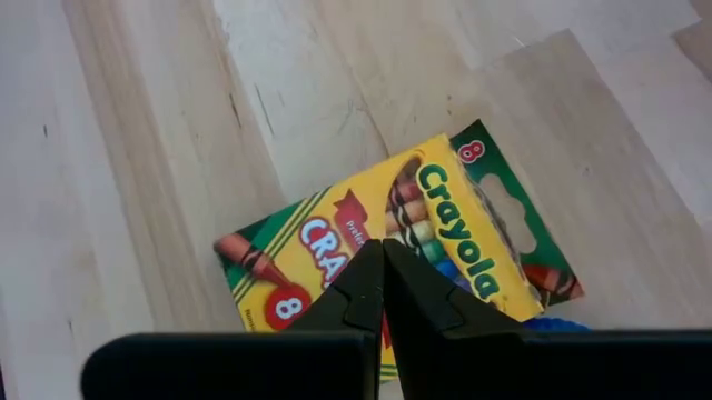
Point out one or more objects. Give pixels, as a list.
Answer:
- Crayola crayon box (401, 239)

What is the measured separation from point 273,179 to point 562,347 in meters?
0.134

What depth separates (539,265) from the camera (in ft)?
0.403

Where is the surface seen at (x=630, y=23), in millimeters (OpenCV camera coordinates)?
(112, -71, 145)

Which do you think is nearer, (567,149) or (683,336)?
(683,336)

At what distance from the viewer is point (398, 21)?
0.160 m

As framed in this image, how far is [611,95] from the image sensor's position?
5.54 inches

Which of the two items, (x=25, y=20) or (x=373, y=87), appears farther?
(x=25, y=20)

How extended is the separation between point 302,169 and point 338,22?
0.070m

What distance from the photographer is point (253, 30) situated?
170 mm

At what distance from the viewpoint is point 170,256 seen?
15.5 cm

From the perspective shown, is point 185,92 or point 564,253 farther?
point 185,92

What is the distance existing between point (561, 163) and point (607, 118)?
26 mm

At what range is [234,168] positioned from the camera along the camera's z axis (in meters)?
0.159

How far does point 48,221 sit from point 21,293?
0.110ft

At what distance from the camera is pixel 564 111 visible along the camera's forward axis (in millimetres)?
142

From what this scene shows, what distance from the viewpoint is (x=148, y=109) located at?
17.0 centimetres

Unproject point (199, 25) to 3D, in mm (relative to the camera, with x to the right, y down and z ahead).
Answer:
(-75, -85, 175)
